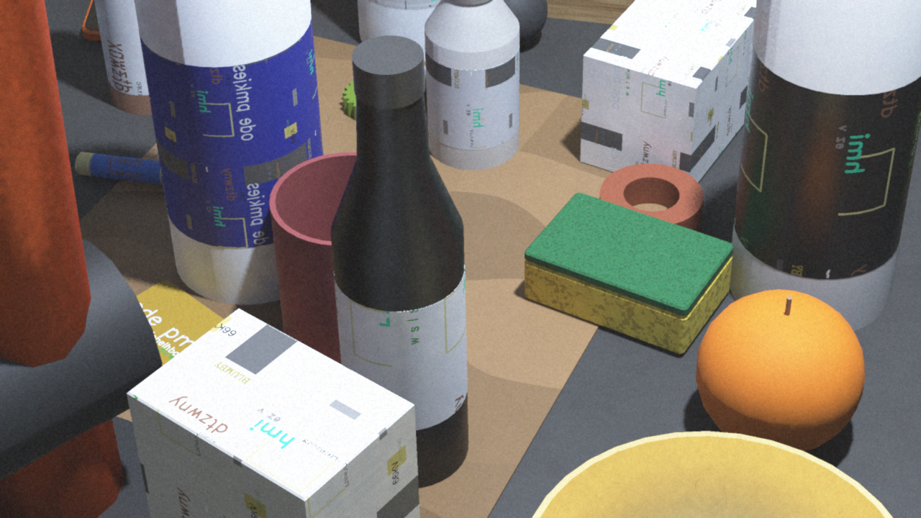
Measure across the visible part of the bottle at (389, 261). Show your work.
Physical span ~ 5.9 cm
Edge pixels: (333, 263), (464, 260)
Span in the image = sqrt((464 - 333)**2 + (263 - 260)**2) = 131 px
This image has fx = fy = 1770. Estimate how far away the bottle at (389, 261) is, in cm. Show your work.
Depth = focal length * physical span / span in the image = 1770 * 5.9 / 131 = 79.7 cm
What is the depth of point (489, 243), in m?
1.006
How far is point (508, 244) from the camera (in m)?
1.005
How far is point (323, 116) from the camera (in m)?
1.106
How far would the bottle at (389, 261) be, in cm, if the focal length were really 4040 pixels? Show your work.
Depth = focal length * physical span / span in the image = 4040 * 5.9 / 131 = 182.0 cm
